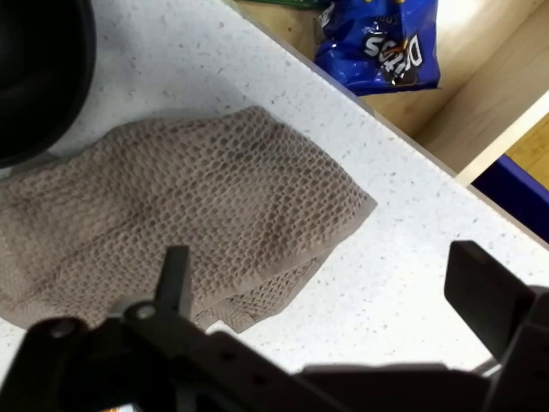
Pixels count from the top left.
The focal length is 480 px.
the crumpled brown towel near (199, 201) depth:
240 mm
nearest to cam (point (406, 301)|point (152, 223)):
Point (152, 223)
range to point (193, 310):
272 mm
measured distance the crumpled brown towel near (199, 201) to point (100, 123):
78 mm
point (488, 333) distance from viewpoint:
142 mm
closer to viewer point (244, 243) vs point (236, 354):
Point (236, 354)
